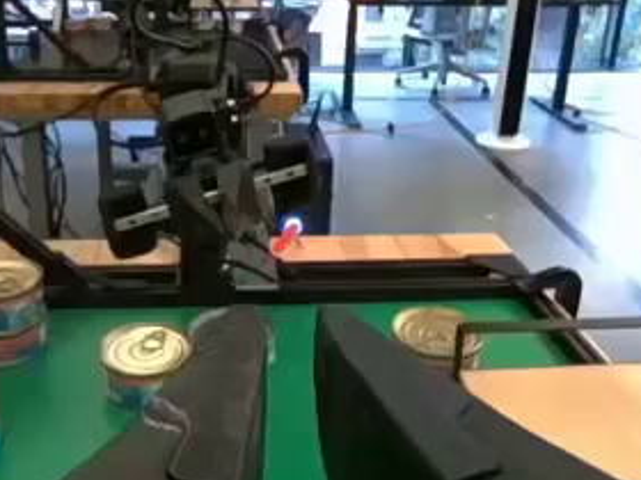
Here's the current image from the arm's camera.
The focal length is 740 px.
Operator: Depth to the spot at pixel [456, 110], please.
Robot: about 415.3 cm
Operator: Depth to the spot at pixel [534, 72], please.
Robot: about 417.1 cm
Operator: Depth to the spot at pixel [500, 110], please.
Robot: about 387.7 cm
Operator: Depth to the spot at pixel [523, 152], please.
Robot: about 387.3 cm
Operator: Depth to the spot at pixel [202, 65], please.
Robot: about 64.3 cm
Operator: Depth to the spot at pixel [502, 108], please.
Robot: about 388.0 cm
